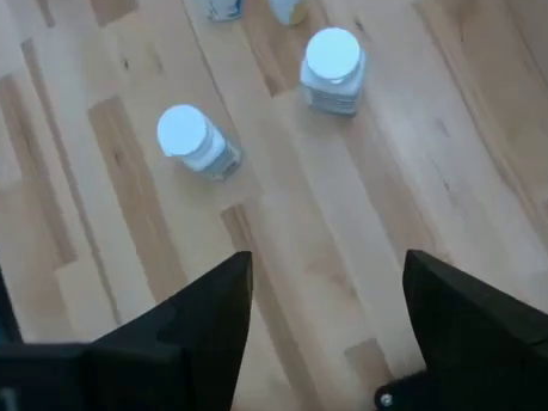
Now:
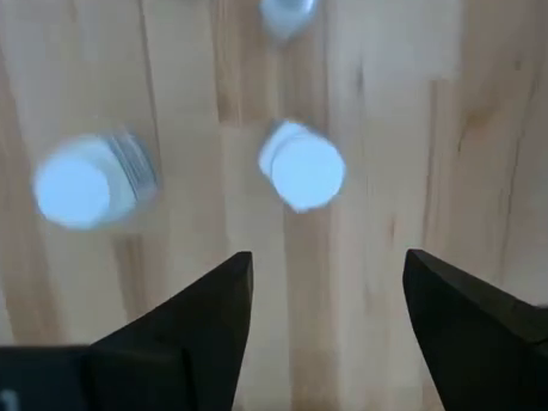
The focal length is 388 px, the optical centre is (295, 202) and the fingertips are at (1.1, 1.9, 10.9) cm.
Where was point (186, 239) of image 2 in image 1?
[274, 188]
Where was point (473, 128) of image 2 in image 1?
[466, 21]
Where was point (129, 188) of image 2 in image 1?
[220, 135]
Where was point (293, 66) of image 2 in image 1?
[307, 34]
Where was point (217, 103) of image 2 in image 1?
[266, 83]
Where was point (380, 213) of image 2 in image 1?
[420, 108]
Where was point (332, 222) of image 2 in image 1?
[381, 127]
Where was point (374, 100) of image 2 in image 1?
[375, 30]
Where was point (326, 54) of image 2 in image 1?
[327, 16]
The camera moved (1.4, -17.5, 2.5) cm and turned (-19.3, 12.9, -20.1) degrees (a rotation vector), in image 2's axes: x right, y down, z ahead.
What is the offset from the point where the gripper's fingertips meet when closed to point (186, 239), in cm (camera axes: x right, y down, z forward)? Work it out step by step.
Same point in image 1: (274, 188)
Lens distortion: small
With the camera's turn undone = (274, 188) rotated by (19.3, -12.9, 20.1) degrees = (211, 25)
Shift in y = 25 − 239 = -214 px
Pixels from centre = 25 − 202 = -177 px
Depth = (focal length × move down − pixels from centre × move ahead) ÷ shift = (388 × (-17.5) − (-177) × 2.5) ÷ (-214) = (-6790 − (-442.5)) ÷ (-214) = -6347.5 ÷ (-214) = 29.7 cm
Right of the camera = (x − centre x) × depth ÷ focal length = (186 − 295) × 29.7 ÷ 388 = -8.3 cm
Down from the camera = (y − centre y) × depth ÷ focal length = (239 − 202) × 29.7 ÷ 388 = 2.8 cm
From the fingertips = (right, down, depth) − fingertips = (-8.3, 2.8, 29.7) − (1.1, 1.9, 10.9) = (-9.4, 0.9, 18.8) cm
Between the fingers? no
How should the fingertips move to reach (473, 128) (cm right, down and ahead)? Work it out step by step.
Same point in image 1: (466, 21)
Lens distortion: small
With the camera's turn undone = (466, 21) rotated by (19.3, -12.9, 20.1) degrees = (474, -72)
Shift in y = -72 − 128 = -200 px
Pixels from centre = -72 − 202 = -274 px
Depth = (focal length × move down − pixels from centre × move ahead) ÷ shift = (388 × (-17.5) − (-274) × 2.5) ÷ (-200) = (-6790 − (-685)) ÷ (-200) = -6105 ÷ (-200) = 30.5 cm
Right of the camera = (x − centre x) × depth ÷ focal length = (473 − 295) × 30.5 ÷ 388 = 14.0 cm
Down from the camera = (y − centre y) × depth ÷ focal length = (128 − 202) × 30.5 ÷ 388 = -5.8 cm
From the fingertips = (right, down, depth) − fingertips = (14.0, -5.8, 30.5) − (1.1, 1.9, 10.9) = (12.9, -7.7, 19.6) cm
Between the fingers? no
